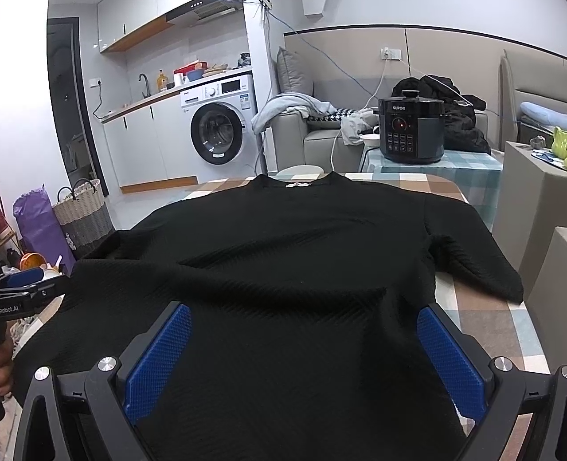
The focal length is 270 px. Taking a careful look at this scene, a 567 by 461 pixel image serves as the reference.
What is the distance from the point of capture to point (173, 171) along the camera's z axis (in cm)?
232.8

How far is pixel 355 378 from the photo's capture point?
7.05 inches

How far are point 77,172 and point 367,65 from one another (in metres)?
3.498

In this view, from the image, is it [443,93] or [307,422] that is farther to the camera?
[443,93]

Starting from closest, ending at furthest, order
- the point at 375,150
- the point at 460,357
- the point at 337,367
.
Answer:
the point at 460,357 → the point at 337,367 → the point at 375,150

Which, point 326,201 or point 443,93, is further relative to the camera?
point 443,93

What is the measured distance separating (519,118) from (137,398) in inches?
108.74

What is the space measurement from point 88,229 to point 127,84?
2.137m

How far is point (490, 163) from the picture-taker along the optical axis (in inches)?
33.48

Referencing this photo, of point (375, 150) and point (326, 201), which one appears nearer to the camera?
point (326, 201)

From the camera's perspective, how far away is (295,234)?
374mm

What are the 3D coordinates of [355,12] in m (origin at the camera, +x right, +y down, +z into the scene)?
(0.573, -1.890, 1.726)

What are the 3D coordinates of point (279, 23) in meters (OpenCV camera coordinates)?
(-0.073, -1.667, 1.735)

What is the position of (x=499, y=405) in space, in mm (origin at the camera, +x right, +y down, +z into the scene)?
(56, 47, 43)

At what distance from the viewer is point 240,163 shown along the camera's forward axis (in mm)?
2023

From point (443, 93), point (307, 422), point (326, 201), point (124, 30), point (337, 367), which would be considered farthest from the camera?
point (124, 30)

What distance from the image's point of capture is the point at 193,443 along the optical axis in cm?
14.0

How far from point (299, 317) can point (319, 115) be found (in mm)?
1662

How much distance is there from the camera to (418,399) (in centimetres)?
14.8

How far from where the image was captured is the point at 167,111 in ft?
6.663

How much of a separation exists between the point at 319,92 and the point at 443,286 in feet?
7.307

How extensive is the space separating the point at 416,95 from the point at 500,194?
490 millimetres

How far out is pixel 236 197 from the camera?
546mm
